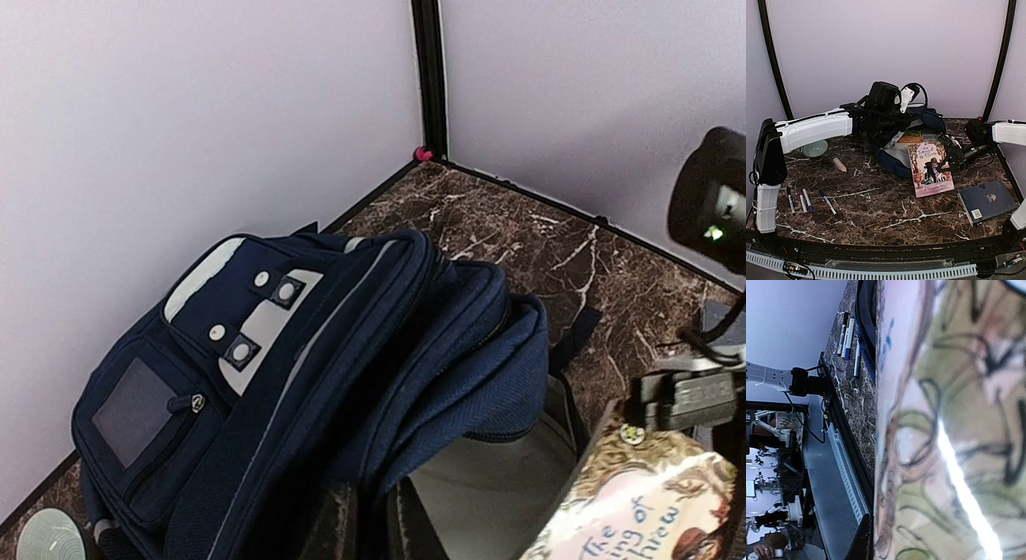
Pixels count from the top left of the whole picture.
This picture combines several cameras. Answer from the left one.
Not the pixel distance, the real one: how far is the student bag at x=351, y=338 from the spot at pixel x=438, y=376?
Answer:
2.4 cm.
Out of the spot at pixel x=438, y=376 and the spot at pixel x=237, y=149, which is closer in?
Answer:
The spot at pixel x=438, y=376.
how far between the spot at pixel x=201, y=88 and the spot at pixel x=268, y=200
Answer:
16.9 cm.
